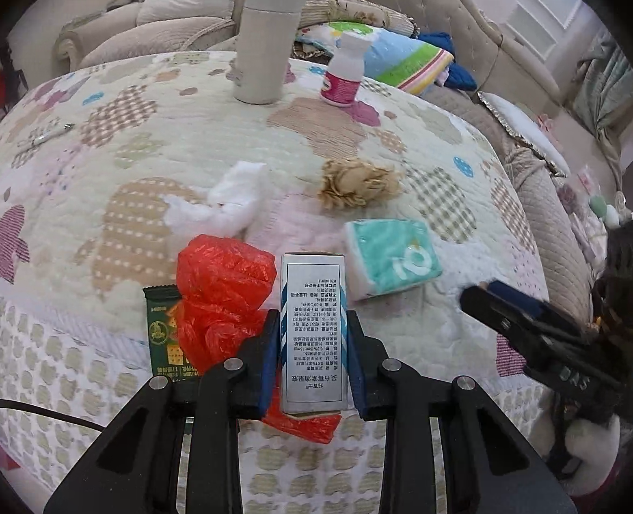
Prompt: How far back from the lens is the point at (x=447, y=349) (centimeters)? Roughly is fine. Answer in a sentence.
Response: Measured from the camera, the point at (x=447, y=349) is 18 cm away.

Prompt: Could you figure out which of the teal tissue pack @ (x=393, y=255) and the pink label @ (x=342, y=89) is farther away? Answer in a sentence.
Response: Of the teal tissue pack @ (x=393, y=255) and the pink label @ (x=342, y=89), the more distant from the viewpoint is the pink label.

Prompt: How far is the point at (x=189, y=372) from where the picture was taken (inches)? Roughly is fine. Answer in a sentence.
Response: In this image, the depth of the point at (x=189, y=372) is roughly 5 in.

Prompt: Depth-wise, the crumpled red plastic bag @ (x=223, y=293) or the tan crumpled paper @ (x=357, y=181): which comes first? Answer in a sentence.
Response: Weighing the crumpled red plastic bag @ (x=223, y=293) against the tan crumpled paper @ (x=357, y=181) for camera distance, the nearer is the crumpled red plastic bag.

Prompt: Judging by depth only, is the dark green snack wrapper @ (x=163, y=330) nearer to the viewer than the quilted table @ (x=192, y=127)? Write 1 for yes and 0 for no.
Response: 1

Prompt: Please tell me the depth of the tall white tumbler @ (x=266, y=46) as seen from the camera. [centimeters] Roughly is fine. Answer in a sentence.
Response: From where the picture was taken, the tall white tumbler @ (x=266, y=46) is about 19 cm away.

